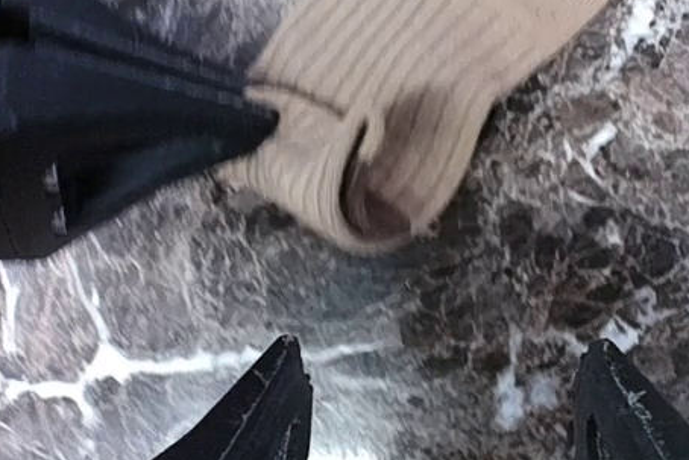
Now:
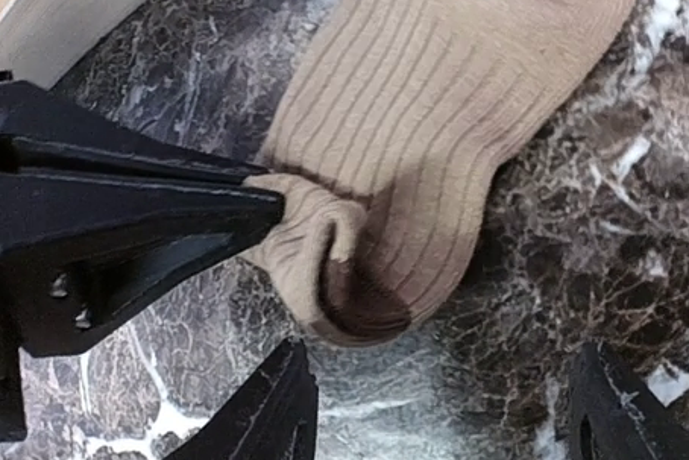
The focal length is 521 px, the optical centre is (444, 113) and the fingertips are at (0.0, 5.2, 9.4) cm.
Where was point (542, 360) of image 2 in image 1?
[508, 311]
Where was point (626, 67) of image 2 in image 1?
[602, 63]
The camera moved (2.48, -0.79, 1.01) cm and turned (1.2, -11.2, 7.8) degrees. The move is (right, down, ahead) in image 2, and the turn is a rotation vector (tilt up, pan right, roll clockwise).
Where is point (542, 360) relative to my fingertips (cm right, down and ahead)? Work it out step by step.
In image 1: (508, 311)
Lens distortion: large, but it has little effect on this depth
Without the rotation = (508, 311) rotated by (-1.2, 11.2, -7.8) degrees = (645, 316)
Parallax in x = 645 - 542 = 103 px
Pixels from centre = 645 - 444 = 201 px
Depth = (focal length × move right - pixels from centre × move ahead) / parallax = (521 × 2.48 - 201 × 1.01) / 103 = (1292.08 - 203.01) / 103 = 1089.07 / 103 = 10.6 cm
Right of the camera ≈ 2.2 cm
Down from the camera ≈ 5.5 cm
From the fingertips = (right, down, depth) - fingertips = (2.2, 5.5, 10.6) - (0.0, 5.2, 9.4) = (2.2, 0.3, 1.2) cm
Between the fingers? maybe
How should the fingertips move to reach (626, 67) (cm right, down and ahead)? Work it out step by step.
In image 1: (602, 63)
Lens distortion: small
Without the rotation = (602, 63) rotated by (-1.2, 11.2, -7.8) degrees = (712, 40)
Parallax in x = 712 - 626 = 86 px
Pixels from centre = 712 - 444 = 268 px
Depth = (focal length × move right - pixels from centre × move ahead) / parallax = (521 × 2.48 - 268 × 1.01) / 86 = (1292.08 - 270.68) / 86 = 1021.4 / 86 = 11.9 cm
Right of the camera ≈ 4.3 cm
Down from the camera ≈ -1.1 cm
From the fingertips = (right, down, depth) - fingertips = (4.3, -1.1, 11.9) - (0.0, 5.2, 9.4) = (4.3, -6.3, 2.5) cm
Between the fingers? no
